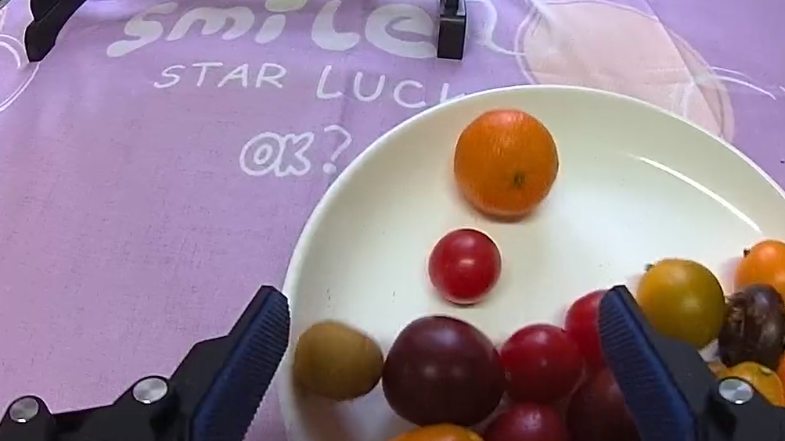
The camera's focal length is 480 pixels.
- Cropping away the lower part of the picture bit by bit, which of the smooth round orange fruit at pixel (503, 154) or the tomato at pixel (464, 263) is the last to remain?
- the smooth round orange fruit
- If the camera had to face the plate at pixel (646, 186) squarely, which way would it rotate, left or right?
- right
- Where should a robot be, left or right of the plate at pixel (646, 186), to pull it away from the side edge of the picture it's nearest?
- left
